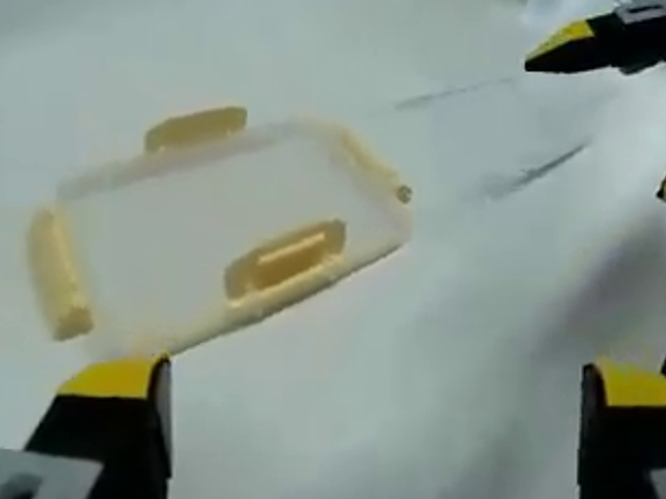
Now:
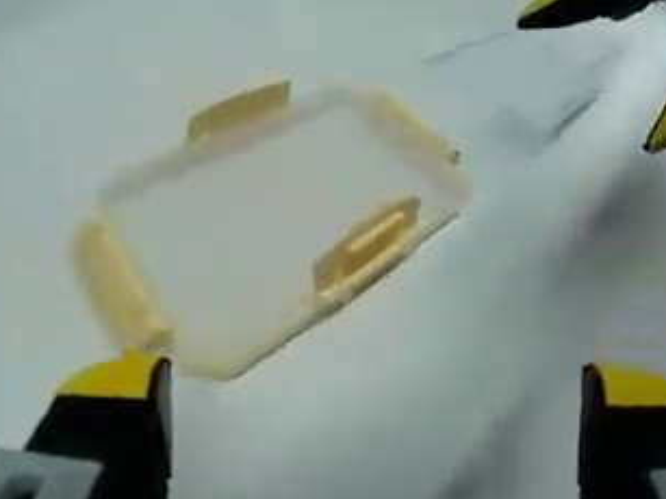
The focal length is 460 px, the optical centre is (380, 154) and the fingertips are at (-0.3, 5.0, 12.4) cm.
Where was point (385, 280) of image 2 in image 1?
[309, 301]
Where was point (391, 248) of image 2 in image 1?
[314, 269]
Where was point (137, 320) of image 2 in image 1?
[65, 297]
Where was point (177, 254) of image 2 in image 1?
[117, 250]
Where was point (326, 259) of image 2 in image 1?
[235, 267]
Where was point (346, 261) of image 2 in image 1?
[257, 273]
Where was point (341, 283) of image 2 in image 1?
[254, 295]
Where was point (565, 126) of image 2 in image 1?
[535, 177]
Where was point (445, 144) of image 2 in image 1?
[395, 180]
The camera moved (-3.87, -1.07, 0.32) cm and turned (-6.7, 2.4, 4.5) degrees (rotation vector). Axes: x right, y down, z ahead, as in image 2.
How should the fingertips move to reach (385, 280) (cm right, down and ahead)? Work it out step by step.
Same point in image 1: (309, 301)
Lens distortion: small
Corrected for the turn = (309, 301) rotated by (6.7, -2.4, -4.5) degrees = (301, 250)
Parallax in x = 301 - 385 = -84 px
Pixels from centre = 301 - 380 = -79 px
Depth = (focal length * move right - pixels from centre * move ahead) / parallax = (460 * (-3.87) - (-79) * 0.32) / (-84) = (-1780.2 - (-25.28)) / (-84) = -1754.92 / (-84) = 20.9 cm
Right of the camera: about 0.2 cm
Down from the camera: about 5.9 cm
Offset = (right, down, depth) - fingertips = (0.2, 5.9, 20.9) - (-0.3, 5.0, 12.4) = (0.5, 0.9, 8.5) cm
Between the fingers? no
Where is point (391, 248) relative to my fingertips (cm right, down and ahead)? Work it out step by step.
Same point in image 1: (314, 269)
Lens distortion: small
Corrected for the turn = (314, 269) rotated by (6.7, -2.4, -4.5) degrees = (303, 219)
Parallax in x = 303 - 391 = -88 px
Pixels from centre = 303 - 380 = -77 px
Depth = (focal length * move right - pixels from centre * move ahead) / parallax = (460 * (-3.87) - (-77) * 0.32) / (-88) = (-1780.2 - (-24.64)) / (-88) = -1755.56 / (-88) = 19.9 cm
Right of the camera = (x - centre x) * depth / focal length = (391 - 380) * 19.9 / 460 = 0.5 cm
Down from the camera = (y - centre y) * depth / focal length = (248 - 154) * 19.9 / 460 = 4.1 cm
Offset = (right, down, depth) - fingertips = (0.5, 4.1, 19.9) - (-0.3, 5.0, 12.4) = (0.8, -0.9, 7.5) cm
Between the fingers? no
